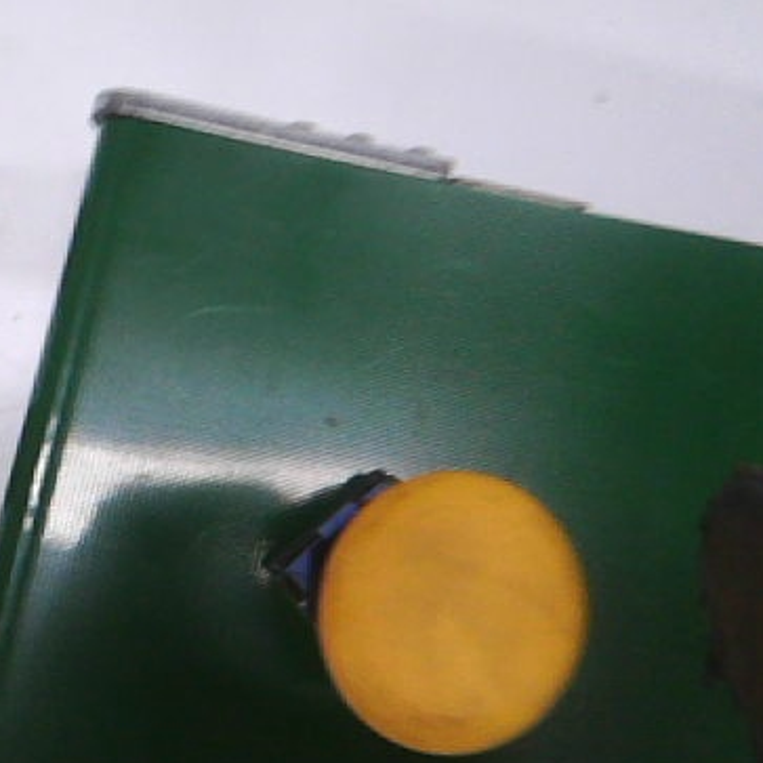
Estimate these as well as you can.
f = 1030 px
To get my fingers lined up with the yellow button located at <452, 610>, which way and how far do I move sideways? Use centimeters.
1.5 cm right
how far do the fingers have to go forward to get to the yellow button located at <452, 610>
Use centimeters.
2.6 cm
